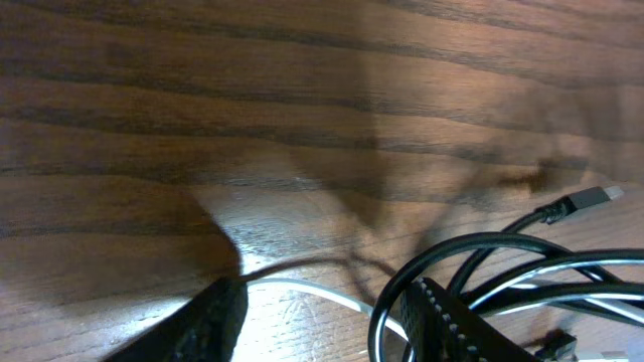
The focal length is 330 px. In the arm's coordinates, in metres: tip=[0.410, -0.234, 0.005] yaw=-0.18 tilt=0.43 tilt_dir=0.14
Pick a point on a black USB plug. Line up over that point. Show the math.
Black USB plug: pixel (598, 195)
Where the gripper would land: (304, 270)
Gap right in the image: about 0.117 m
Gap up in the image: about 0.017 m
Image right, in the arm's axes = (cos(yaw), sin(yaw)) = (cos(-0.18), sin(-0.18)) = (0.984, -0.179)
Image up, in the arm's axes = (-sin(yaw), cos(yaw)) = (0.179, 0.984)
Move = gap right * image right + gap up * image up = 0.117 * (0.984, -0.179) + 0.017 * (0.179, 0.984) = (0.118, -0.004) m
New position = tip + move = (0.410, -0.234) + (0.118, -0.004) = (0.528, -0.238) m
Length of the move = sqrt(0.118^2 + (-0.004)^2) = 0.118 m
Lined up already (within 0.02 m)? 0.118 >= 0.02, so no
